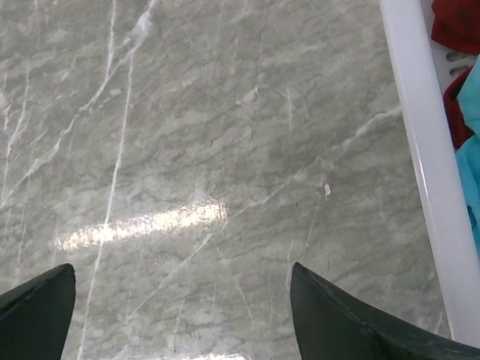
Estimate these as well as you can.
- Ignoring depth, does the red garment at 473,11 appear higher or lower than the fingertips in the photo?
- In the photo, the red garment at 473,11 appears higher than the fingertips.
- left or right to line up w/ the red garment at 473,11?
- Looks like right.
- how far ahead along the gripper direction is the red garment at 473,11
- Approximately 15.1 cm.
